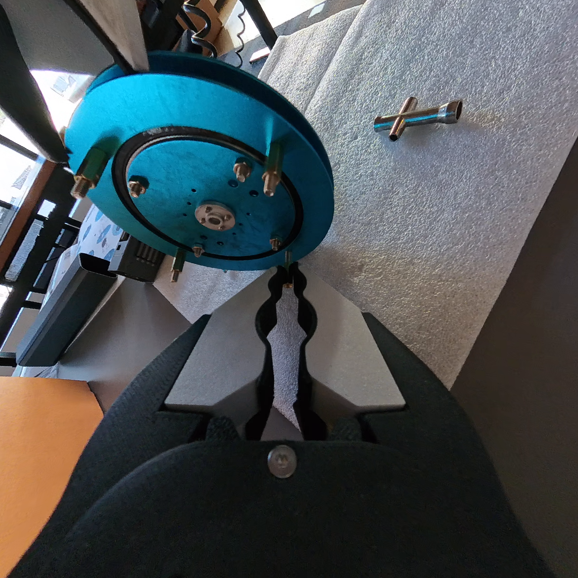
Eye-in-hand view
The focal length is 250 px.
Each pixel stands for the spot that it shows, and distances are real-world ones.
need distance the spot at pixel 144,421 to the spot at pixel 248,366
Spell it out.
three centimetres

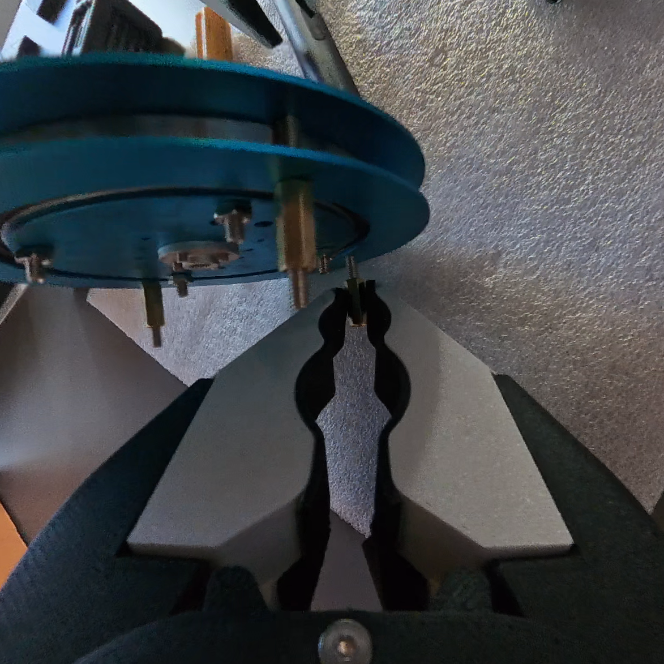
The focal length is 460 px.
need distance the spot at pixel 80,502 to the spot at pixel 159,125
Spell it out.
six centimetres

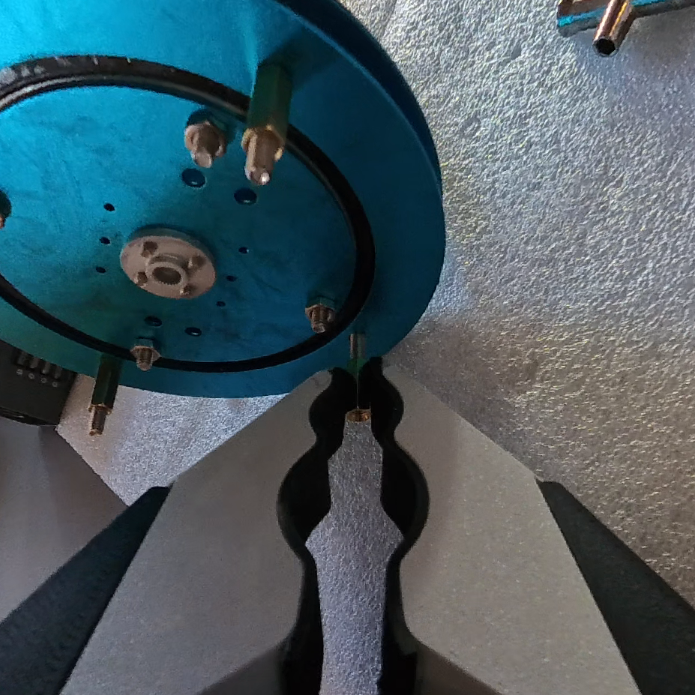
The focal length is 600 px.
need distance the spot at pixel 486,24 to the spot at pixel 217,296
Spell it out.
twelve centimetres

